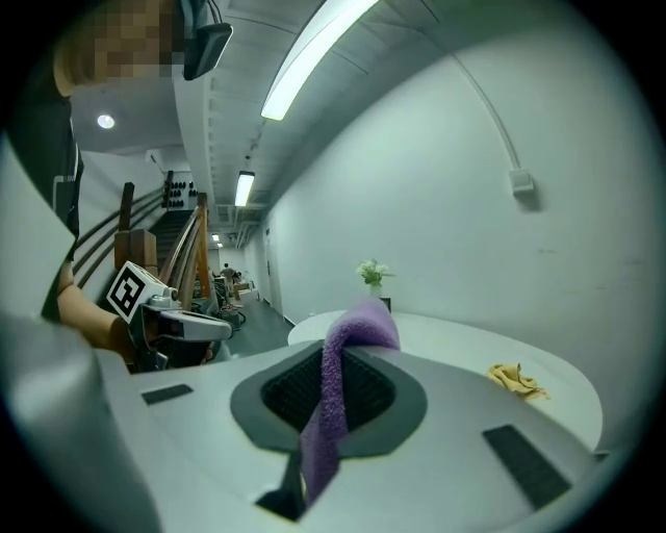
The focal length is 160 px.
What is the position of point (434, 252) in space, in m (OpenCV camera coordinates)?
(0.510, -0.052, 0.697)

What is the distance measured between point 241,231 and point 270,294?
7.184 ft

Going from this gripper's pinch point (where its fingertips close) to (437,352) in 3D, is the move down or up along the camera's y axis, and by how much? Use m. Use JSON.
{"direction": "down", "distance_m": 0.259}

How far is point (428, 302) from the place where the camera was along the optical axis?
73.8 centimetres

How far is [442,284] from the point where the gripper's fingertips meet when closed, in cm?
79.1

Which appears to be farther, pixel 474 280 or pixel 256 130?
pixel 256 130

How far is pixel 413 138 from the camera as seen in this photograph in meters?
0.673

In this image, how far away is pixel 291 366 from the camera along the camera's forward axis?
0.217 ft

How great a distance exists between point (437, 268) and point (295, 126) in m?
1.957

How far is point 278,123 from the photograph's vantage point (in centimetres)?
132.1

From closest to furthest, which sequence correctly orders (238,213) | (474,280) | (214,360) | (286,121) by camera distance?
1. (474,280)
2. (286,121)
3. (214,360)
4. (238,213)

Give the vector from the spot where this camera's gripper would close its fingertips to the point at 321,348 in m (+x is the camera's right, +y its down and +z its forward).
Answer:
(0.000, 0.000, -0.016)

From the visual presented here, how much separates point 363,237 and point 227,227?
14.848ft

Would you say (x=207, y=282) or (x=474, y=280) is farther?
(x=207, y=282)

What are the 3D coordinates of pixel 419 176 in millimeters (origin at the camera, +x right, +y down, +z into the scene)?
(461, -452, 697)

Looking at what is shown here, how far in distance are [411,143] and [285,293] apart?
259.0 centimetres

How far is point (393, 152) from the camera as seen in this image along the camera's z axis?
0.789 m

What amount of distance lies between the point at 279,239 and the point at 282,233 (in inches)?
8.29

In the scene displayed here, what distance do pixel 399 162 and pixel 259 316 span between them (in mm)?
3441

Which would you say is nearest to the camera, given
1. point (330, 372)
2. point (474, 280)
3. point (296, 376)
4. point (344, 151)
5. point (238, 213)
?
point (296, 376)

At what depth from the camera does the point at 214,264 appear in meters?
4.369

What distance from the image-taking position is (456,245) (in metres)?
0.605

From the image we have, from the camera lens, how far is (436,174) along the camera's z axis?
2.050 feet

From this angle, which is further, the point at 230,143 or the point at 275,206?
the point at 275,206

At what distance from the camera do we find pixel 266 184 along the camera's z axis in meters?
2.675

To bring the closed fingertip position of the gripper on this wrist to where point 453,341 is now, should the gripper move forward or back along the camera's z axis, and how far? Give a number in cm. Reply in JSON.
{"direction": "forward", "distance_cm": 36.7}

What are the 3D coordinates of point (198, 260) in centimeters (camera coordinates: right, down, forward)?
(-210.1, -3.3, 203.4)
